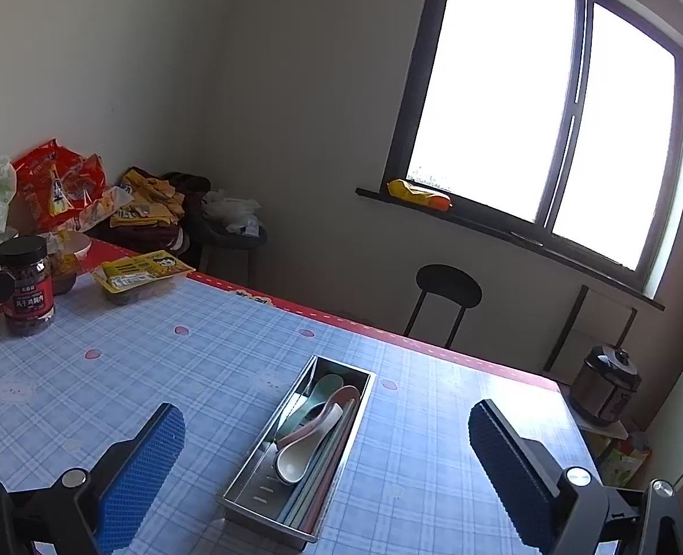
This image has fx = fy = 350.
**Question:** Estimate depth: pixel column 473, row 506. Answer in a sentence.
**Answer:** Relative to the camera, pixel column 473, row 506 sits at a depth of 33.6 centimetres.

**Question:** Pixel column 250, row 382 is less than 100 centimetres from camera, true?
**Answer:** yes

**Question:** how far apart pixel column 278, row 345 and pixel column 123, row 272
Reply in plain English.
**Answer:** Straight-line distance, pixel column 278, row 345 to pixel column 123, row 272: 33.7 centimetres.

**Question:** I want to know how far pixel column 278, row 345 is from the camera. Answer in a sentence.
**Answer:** Pixel column 278, row 345 lies at roughly 58.1 centimetres from the camera.

